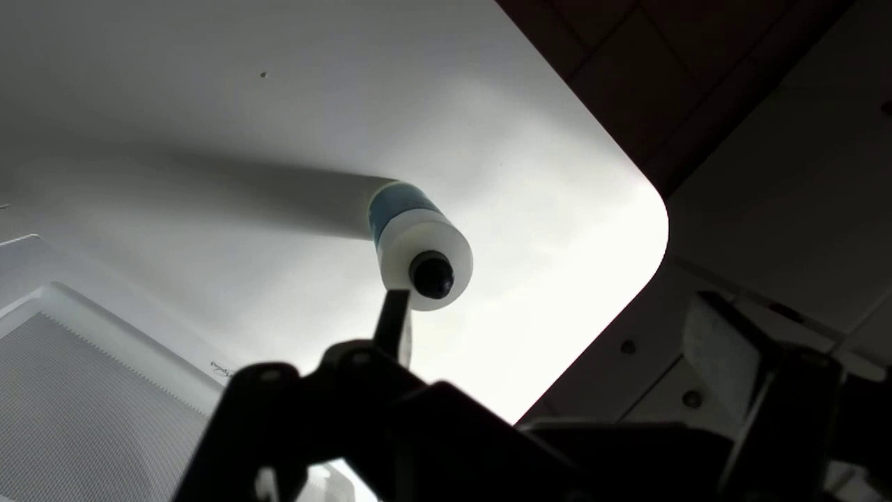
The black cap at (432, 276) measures 2.6 centimeters across.
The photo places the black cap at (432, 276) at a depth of 31.0 centimeters.
